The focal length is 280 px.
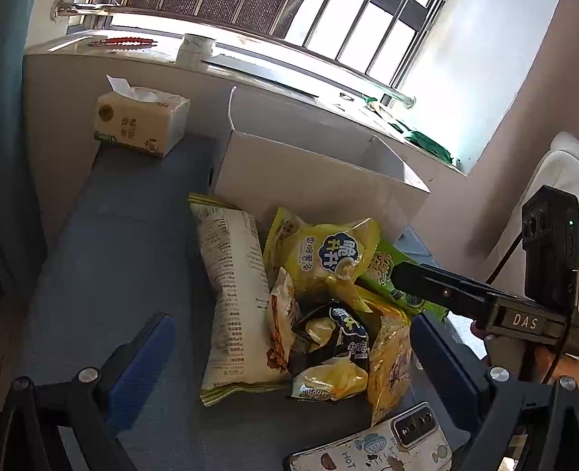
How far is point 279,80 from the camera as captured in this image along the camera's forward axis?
23.15 inches

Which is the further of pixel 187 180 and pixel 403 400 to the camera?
pixel 187 180

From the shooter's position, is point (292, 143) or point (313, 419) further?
point (292, 143)

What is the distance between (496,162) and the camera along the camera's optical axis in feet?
2.345

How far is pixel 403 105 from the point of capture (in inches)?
40.29

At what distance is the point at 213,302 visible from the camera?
0.820 ft

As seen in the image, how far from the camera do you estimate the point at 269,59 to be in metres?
0.876

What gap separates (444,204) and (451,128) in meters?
0.271

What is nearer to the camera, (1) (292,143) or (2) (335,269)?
(2) (335,269)

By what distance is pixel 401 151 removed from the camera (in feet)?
2.077

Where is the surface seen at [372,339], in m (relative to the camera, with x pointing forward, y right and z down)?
(0.216, 0.068, 0.086)

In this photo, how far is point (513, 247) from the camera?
26.71 inches

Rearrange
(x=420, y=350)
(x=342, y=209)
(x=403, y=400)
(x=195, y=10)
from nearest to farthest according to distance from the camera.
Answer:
(x=420, y=350) → (x=403, y=400) → (x=342, y=209) → (x=195, y=10)

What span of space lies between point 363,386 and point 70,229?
31.3cm

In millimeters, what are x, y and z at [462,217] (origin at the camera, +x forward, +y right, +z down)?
(855, 599, -59)

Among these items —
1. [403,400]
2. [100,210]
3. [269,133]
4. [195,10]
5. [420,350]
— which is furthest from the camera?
[195,10]

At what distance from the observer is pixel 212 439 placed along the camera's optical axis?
15.6 centimetres

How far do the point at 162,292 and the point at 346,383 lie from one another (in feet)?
0.563

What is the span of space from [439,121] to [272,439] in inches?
40.41

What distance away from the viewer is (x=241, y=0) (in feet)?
2.149

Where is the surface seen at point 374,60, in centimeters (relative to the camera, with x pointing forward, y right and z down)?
(85.4, 30.5, -63.2)

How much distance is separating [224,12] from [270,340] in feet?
3.046

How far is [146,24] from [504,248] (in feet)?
4.713
